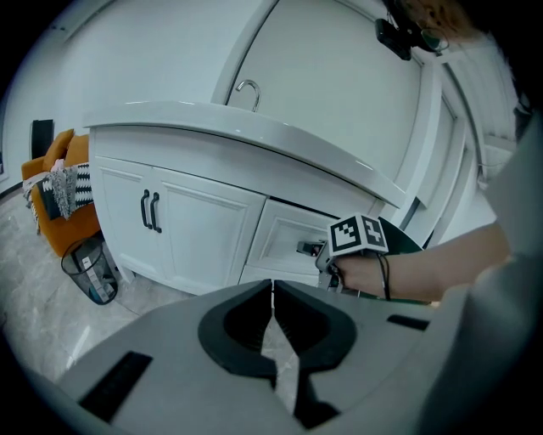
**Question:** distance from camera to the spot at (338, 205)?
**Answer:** 30.8 cm

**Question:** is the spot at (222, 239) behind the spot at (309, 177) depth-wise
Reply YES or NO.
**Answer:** YES

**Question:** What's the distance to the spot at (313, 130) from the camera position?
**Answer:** 77.7 cm

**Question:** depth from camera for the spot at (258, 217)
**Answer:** 31.3 cm

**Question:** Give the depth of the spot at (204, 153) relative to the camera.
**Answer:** 23.6 cm

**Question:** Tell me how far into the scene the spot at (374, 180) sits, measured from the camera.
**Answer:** 24.1 cm

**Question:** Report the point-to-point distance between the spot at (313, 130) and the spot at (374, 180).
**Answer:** 75.6 cm

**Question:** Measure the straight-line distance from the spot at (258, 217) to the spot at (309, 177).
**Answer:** 15.1 cm

